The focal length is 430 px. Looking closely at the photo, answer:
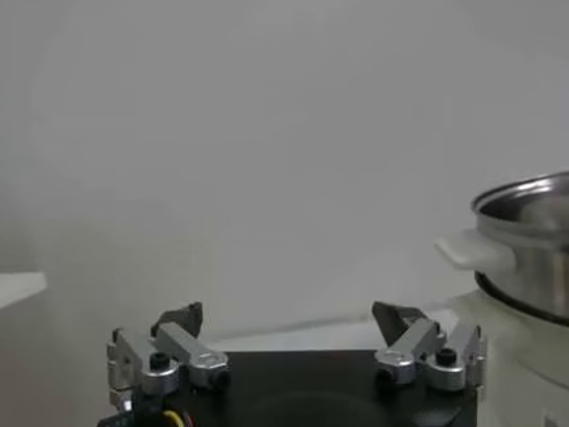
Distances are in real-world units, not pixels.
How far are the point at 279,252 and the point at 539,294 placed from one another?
448 mm

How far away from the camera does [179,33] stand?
0.680 m

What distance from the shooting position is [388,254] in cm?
72.3

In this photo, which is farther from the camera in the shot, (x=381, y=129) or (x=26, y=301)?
(x=26, y=301)

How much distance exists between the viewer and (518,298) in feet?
1.171

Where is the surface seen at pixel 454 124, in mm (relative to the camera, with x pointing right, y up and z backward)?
(259, 137, -677)

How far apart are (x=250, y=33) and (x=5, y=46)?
16.49 inches

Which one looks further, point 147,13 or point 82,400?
point 82,400

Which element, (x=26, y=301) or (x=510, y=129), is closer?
(x=510, y=129)

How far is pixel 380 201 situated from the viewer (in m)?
0.708

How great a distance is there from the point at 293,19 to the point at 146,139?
0.306m

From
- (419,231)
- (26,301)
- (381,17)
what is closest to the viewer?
(381,17)

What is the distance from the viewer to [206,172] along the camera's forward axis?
2.357 ft

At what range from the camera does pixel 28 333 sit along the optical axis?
2.629 ft

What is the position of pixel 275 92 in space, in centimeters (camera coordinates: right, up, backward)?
(-1.5, 19.1, -68.6)

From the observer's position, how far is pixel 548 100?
66.1 centimetres

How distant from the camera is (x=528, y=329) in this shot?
350mm

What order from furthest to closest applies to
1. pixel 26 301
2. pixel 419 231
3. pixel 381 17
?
pixel 26 301
pixel 419 231
pixel 381 17

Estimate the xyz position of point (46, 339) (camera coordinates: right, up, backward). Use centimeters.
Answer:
(-45.3, -24.0, -80.0)

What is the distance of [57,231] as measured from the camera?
0.758 metres

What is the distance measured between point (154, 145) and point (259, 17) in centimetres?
26.4

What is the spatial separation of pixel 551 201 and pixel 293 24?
1.414 feet

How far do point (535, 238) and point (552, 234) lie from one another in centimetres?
1.4
